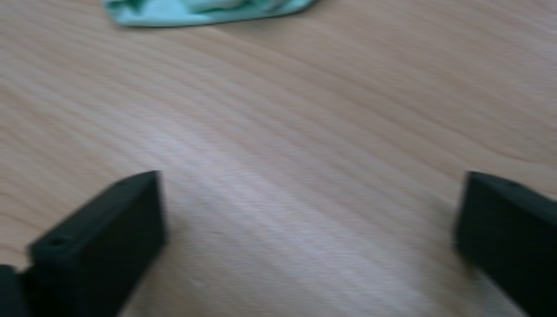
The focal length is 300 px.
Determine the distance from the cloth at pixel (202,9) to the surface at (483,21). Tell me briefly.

~5.3in

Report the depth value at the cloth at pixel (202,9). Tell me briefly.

It's roughly 5.7in from the lens.

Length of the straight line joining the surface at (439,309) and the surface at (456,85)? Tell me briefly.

Roughly 3.6in.

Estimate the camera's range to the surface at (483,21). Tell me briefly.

I'd say 5.6in.

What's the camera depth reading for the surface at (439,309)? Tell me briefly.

Roughly 3.6in from the viewpoint.

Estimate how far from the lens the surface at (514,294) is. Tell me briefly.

It's about 2.7in away.

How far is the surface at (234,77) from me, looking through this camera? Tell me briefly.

It's roughly 5.3in from the lens.

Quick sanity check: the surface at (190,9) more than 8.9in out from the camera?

no

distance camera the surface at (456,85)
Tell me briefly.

5.1in or so.

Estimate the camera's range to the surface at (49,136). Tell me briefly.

Maybe 4.9in.

